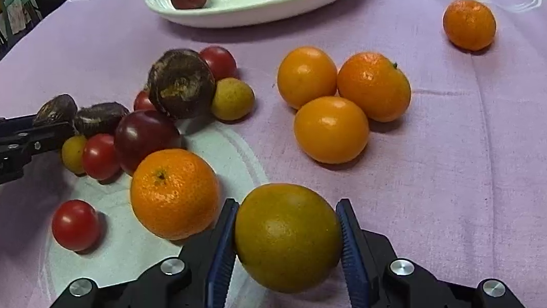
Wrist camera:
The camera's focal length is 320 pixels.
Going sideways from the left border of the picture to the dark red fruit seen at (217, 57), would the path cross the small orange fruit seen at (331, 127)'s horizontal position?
No
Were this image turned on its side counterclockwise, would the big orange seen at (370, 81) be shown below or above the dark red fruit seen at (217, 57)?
Above
